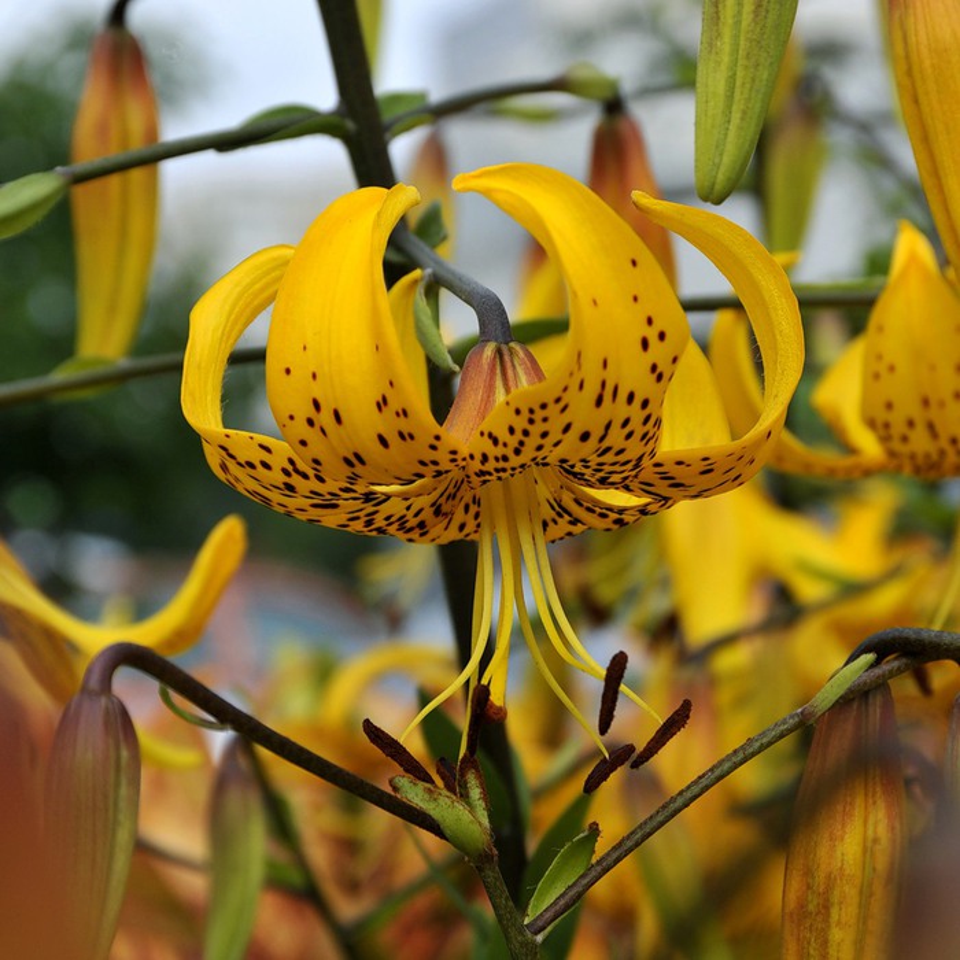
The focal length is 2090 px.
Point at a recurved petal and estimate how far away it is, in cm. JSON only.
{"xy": [600, 336], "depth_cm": 29.2}
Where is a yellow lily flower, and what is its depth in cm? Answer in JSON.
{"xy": [499, 406], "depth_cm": 29.9}
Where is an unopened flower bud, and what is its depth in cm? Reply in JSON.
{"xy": [114, 196], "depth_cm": 41.1}
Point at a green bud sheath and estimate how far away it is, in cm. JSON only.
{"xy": [446, 815], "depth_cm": 27.7}
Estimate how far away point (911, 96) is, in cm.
33.0
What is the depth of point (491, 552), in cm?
35.5
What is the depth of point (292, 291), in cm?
28.4
